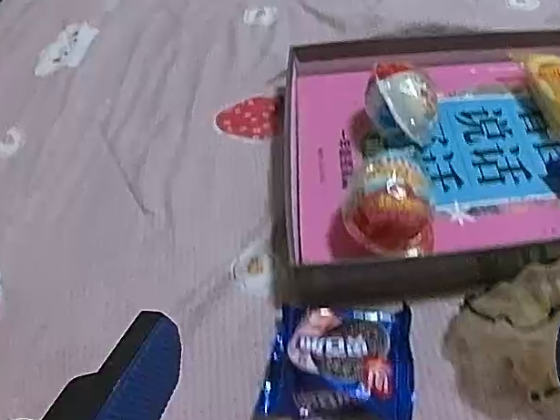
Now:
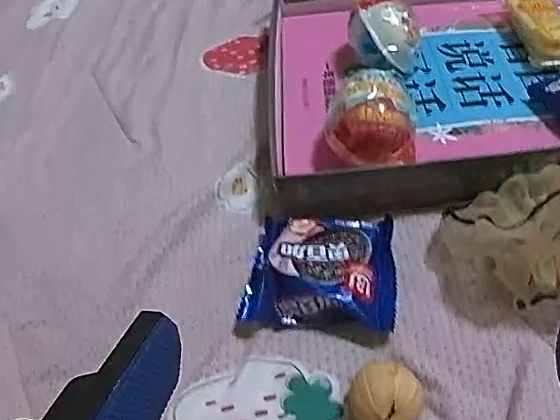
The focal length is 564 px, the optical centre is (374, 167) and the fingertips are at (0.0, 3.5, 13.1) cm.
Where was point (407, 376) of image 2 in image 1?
out of view
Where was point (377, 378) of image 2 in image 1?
out of view
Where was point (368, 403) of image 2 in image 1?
out of view
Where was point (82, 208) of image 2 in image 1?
[95, 282]
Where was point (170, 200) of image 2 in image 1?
[186, 280]
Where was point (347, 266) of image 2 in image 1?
[365, 362]
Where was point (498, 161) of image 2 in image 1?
[516, 249]
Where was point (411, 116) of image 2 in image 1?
[429, 199]
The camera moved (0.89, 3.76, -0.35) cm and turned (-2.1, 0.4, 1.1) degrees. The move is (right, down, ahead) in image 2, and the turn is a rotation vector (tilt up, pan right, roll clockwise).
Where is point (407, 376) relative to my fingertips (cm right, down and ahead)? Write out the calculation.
Match in image 1: out of view, so can't triangulate
Estimated depth ≈ 22.9 cm
Right of the camera ≈ 1.4 cm
Down from the camera ≈ 8.9 cm
From the fingertips = (right, down, depth) - fingertips = (1.4, 8.9, 22.9) - (0.0, 3.5, 13.1) = (1.4, 5.4, 9.8) cm
Would closing now pinch that exact spot? no
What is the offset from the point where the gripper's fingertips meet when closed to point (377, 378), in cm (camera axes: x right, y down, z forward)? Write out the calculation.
Match in image 1: out of view, so can't triangulate
Estimated depth ≈ 22.4 cm
Right of the camera ≈ 0.1 cm
Down from the camera ≈ 8.8 cm
From the fingertips = (right, down, depth) - fingertips = (0.1, 8.8, 22.4) - (0.0, 3.5, 13.1) = (0.1, 5.3, 9.3) cm
Would closing now pinch that exact spot? no
